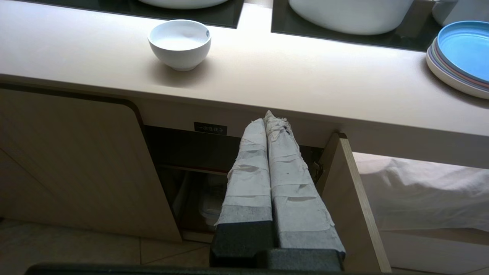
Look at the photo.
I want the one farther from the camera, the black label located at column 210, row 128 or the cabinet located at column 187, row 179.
Between the black label located at column 210, row 128 and the cabinet located at column 187, row 179, the object deeper in the scene is the cabinet.
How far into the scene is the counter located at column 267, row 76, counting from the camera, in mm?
The estimated depth of the counter located at column 267, row 76 from the camera is 483 millimeters.
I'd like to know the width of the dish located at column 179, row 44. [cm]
To grasp the dish located at column 179, row 44, the gripper must open about 10.5 centimeters.
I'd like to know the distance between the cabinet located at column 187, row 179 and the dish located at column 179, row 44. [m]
The cabinet located at column 187, row 179 and the dish located at column 179, row 44 sit about 0.709 meters from each other.
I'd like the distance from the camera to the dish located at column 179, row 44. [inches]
The distance between the lens and the dish located at column 179, row 44 is 19.5 inches.
